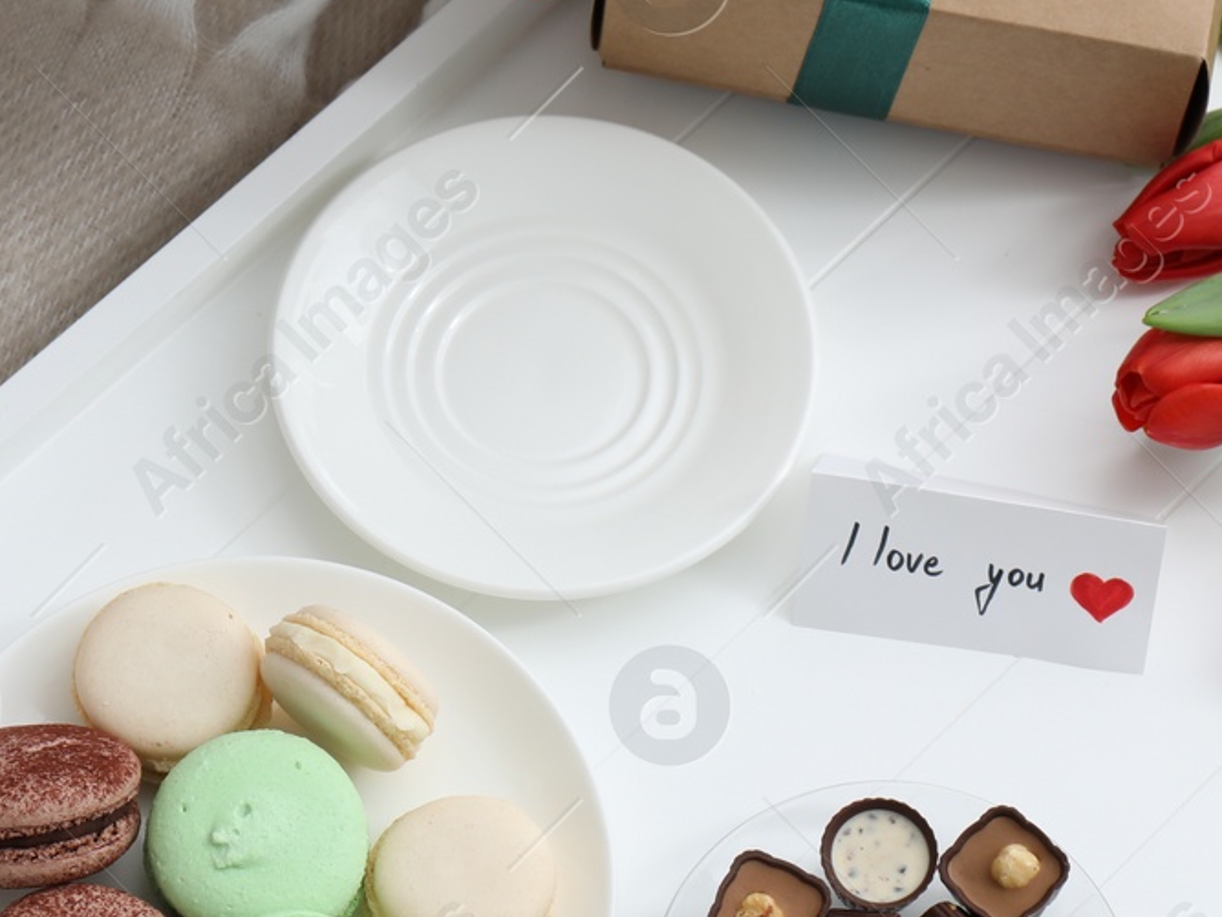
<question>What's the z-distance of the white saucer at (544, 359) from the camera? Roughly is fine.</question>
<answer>913 mm</answer>
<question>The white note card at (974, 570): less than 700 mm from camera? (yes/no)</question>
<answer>no</answer>
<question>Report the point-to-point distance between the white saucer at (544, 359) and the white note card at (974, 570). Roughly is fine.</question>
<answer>137 mm</answer>
